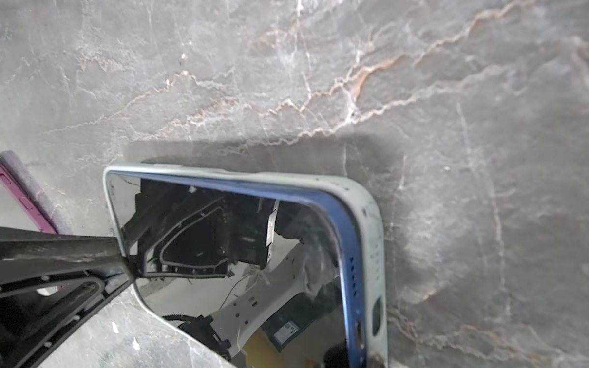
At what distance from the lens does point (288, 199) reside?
9.4 centimetres

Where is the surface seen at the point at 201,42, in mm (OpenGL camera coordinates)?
(-32, 47, -126)

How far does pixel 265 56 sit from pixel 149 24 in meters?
0.066

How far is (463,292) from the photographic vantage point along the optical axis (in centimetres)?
7.8

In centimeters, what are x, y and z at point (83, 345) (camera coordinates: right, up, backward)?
(-19.0, -14.0, -33.3)

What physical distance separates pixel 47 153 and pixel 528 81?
30.1 cm

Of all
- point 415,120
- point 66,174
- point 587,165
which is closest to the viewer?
point 587,165

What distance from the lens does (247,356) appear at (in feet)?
0.432

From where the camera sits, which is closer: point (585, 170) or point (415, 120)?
point (585, 170)

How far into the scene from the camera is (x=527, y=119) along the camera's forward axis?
6.2cm

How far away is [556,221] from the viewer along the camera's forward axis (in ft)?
0.203

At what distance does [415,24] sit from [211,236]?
0.097 m

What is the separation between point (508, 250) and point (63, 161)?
270 mm

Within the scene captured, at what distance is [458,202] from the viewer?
0.246 feet

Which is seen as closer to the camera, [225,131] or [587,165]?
[587,165]

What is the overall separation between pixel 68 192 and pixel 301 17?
0.755 feet

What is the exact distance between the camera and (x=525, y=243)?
66 mm

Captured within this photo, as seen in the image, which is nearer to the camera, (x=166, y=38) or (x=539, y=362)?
(x=539, y=362)

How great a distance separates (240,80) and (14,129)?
27.6 cm

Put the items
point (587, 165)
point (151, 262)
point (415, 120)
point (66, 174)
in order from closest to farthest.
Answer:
point (587, 165)
point (415, 120)
point (151, 262)
point (66, 174)

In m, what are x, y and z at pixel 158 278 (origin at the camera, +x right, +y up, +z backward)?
(-0.064, -0.043, -0.171)

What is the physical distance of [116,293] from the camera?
184mm

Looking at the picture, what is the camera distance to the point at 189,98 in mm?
139
